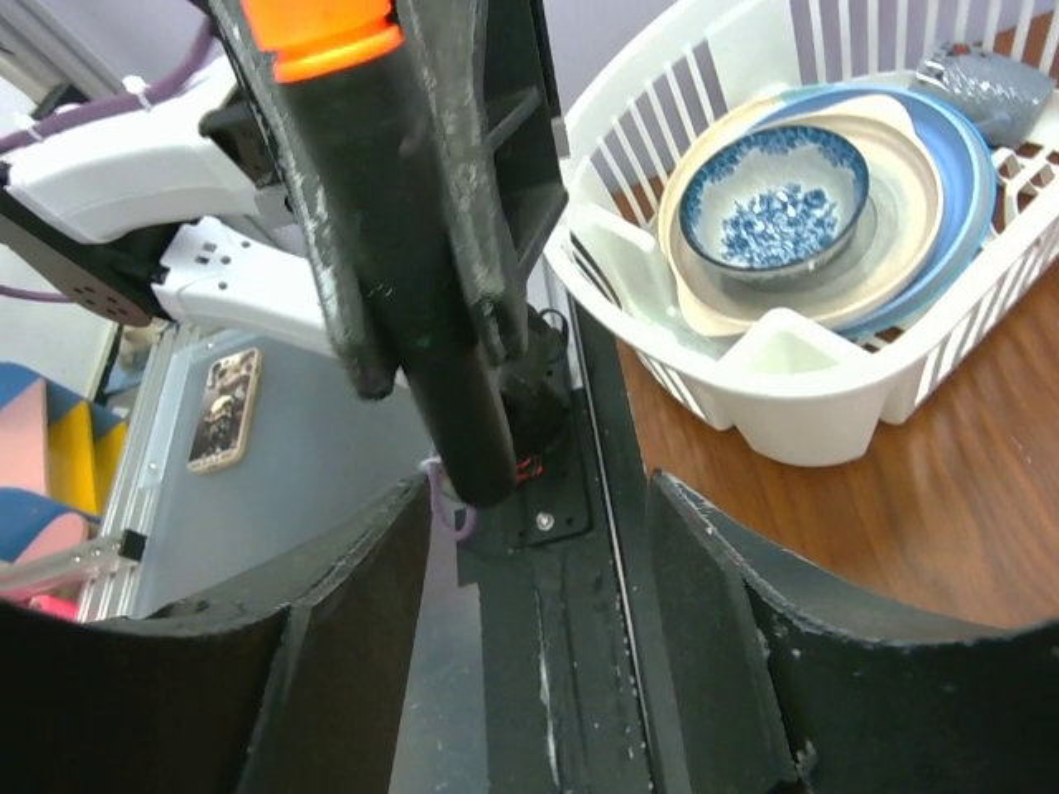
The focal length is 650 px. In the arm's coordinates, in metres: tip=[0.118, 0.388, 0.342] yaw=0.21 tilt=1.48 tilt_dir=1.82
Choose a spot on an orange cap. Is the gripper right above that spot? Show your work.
Orange cap: at (318, 37)
Where the gripper would land: (536, 485)
Error right in the image ≈ 0.016 m, ignoring height (the point only appears left of the landing spot because of the viewpoint)
Error up in the image ≈ 0.008 m
Image right, in the arm's axes = (cos(yaw), sin(yaw)) = (cos(0.21), sin(0.21)) = (0.978, 0.208)
Image up, in the arm's axes = (-sin(yaw), cos(yaw)) = (-0.208, 0.978)
Move = error right × image right + error up × image up = 0.016 × (0.978, 0.208) + 0.008 × (-0.208, 0.978) = (0.014, 0.011) m
Goal = tip + move = (0.118, 0.388) + (0.014, 0.011) = (0.132, 0.399) m
Distance to move = √(0.014² + 0.011²) = 0.018 m
Lined up (within 0.02 m)? 0.018 < 0.02, so yes
